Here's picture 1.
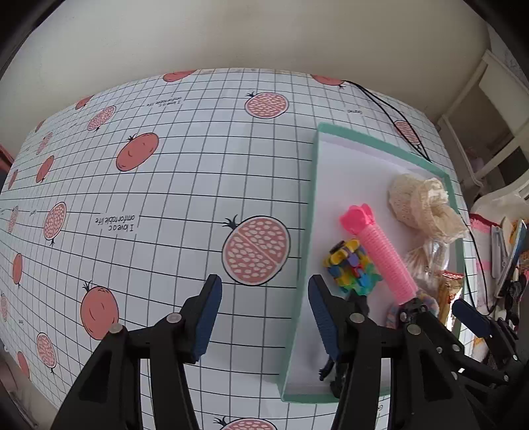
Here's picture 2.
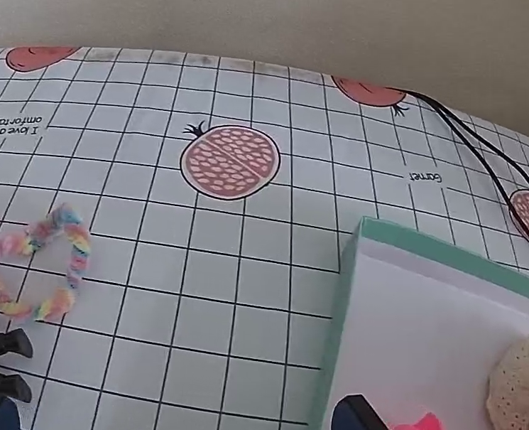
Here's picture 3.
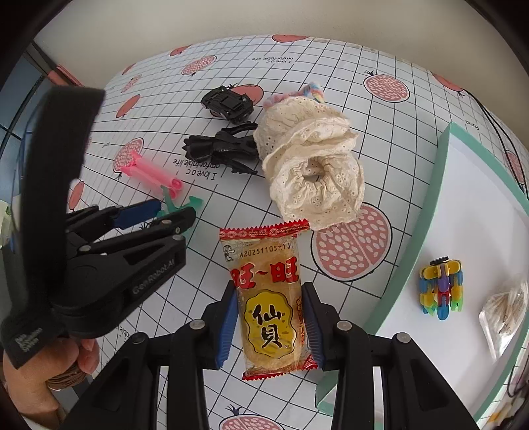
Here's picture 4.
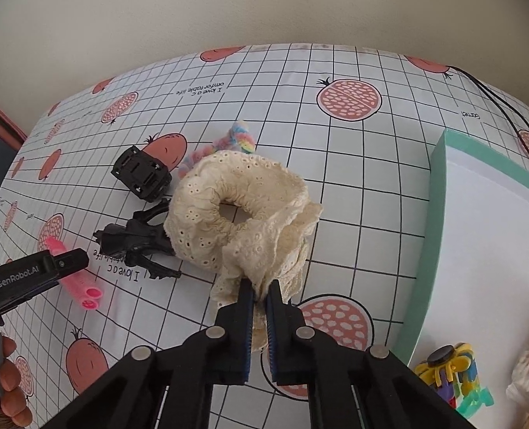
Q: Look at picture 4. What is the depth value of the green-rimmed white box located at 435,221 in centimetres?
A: 15.9 cm
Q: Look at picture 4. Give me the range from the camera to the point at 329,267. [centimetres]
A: 17.8 cm
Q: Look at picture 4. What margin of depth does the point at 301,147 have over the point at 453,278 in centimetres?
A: 8.6 cm
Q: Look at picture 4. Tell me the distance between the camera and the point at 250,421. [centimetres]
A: 13.0 cm
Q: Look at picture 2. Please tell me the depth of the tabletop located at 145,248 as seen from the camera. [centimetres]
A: 24.4 cm
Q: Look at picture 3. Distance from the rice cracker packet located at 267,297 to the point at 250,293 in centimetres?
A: 0.9 cm
